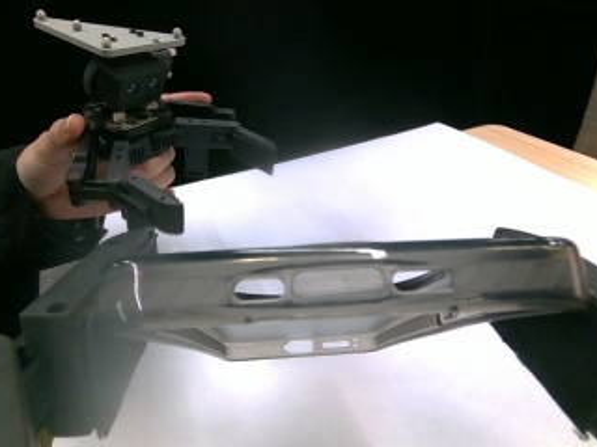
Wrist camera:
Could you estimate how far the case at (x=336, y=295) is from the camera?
roughly 68 millimetres

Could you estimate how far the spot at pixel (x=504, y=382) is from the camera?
roughly 246 millimetres

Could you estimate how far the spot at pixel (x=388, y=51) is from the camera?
roughly 1341 millimetres

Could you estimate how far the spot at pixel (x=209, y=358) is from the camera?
roughly 290 millimetres

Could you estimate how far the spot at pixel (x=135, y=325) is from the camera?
roughly 66 millimetres

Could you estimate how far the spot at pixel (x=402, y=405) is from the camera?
roughly 242 millimetres

